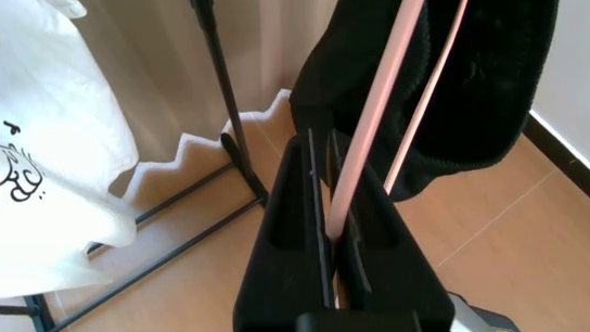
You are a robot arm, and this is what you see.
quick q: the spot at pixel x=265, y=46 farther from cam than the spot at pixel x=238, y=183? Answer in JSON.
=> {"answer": false}
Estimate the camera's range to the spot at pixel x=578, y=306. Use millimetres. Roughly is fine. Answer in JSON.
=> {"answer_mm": 1121}
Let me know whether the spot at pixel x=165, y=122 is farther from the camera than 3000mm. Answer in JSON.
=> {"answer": false}
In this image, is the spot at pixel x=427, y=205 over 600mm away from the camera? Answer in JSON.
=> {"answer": true}
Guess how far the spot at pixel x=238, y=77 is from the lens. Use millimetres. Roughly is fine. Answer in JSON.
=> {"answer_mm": 1104}
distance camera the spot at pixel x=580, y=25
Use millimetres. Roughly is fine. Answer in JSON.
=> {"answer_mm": 999}
